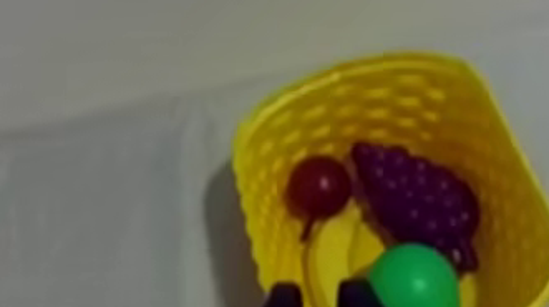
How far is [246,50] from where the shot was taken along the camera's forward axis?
0.610m

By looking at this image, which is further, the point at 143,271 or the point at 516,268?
the point at 143,271

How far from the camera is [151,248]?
1.844 ft

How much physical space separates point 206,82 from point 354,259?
0.243 meters

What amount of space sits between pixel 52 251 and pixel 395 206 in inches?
12.77

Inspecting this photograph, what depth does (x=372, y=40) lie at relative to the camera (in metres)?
0.613

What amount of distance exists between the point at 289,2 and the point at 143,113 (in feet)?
0.629

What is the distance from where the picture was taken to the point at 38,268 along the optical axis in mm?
576

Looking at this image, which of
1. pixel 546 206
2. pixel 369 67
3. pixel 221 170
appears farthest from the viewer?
pixel 221 170

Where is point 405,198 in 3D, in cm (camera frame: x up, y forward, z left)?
(-3.4, 48.2, -9.9)

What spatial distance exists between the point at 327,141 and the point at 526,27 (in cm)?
25.1

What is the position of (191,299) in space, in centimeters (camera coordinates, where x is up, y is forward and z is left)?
(-12.2, 52.6, 7.0)

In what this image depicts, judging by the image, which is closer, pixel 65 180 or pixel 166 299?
pixel 166 299

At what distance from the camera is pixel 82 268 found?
566 mm

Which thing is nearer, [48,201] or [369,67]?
[369,67]

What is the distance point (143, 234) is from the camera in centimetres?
57.1

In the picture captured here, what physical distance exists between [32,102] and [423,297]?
43.4cm

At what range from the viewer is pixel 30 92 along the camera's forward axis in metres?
0.617

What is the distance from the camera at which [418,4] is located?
0.586m

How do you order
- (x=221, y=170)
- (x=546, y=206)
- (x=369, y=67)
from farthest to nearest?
(x=221, y=170), (x=369, y=67), (x=546, y=206)

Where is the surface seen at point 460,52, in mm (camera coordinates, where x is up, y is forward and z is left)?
(99, 605, -181)

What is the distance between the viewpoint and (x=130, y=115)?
65.0cm

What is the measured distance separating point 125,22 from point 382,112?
24.4 cm
